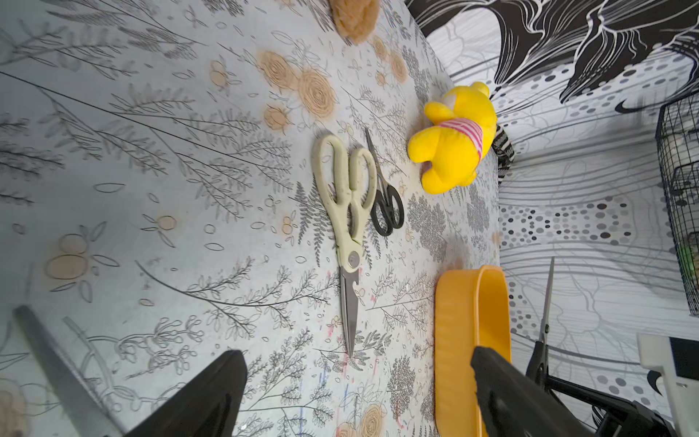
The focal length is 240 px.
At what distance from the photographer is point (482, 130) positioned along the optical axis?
0.348m

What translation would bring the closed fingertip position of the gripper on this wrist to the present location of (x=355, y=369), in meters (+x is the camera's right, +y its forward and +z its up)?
(0.002, 0.147, -0.087)

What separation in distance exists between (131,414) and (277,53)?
24.1 cm

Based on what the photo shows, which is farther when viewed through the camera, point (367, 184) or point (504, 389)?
point (367, 184)

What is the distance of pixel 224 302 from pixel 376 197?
0.179 metres

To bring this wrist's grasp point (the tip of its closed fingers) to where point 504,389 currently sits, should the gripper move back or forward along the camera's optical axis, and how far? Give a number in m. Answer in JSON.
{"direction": "back", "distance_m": 0.021}

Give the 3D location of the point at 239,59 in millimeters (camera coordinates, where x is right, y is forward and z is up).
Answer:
(-83, 180, 110)

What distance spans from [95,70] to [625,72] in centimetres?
74.1

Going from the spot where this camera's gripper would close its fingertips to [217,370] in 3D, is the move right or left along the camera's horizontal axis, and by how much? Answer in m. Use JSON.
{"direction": "left", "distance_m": 0.045}

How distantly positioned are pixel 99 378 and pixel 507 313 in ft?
1.620

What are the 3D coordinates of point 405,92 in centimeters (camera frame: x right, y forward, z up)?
(7.4, 35.2, 17.0)

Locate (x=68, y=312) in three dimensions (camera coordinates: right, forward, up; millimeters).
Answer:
(-132, 113, -40)

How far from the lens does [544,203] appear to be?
67.3 cm

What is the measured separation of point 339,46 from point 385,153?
0.391 feet

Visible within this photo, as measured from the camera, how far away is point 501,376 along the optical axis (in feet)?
0.250

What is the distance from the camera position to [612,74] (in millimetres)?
462

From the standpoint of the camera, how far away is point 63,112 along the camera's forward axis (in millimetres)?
117

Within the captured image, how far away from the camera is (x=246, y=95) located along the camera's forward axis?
18.3 centimetres

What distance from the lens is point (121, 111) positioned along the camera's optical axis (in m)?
0.132

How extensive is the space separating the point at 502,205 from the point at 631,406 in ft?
1.880

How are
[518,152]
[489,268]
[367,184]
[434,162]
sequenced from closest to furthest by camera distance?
[367,184] → [434,162] → [489,268] → [518,152]

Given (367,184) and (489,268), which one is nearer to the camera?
(367,184)

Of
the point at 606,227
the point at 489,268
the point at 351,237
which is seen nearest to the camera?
the point at 351,237

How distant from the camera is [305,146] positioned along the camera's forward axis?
0.718 ft

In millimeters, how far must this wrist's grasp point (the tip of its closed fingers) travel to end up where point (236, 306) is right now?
107

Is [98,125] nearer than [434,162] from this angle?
Yes

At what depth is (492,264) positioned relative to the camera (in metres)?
0.600
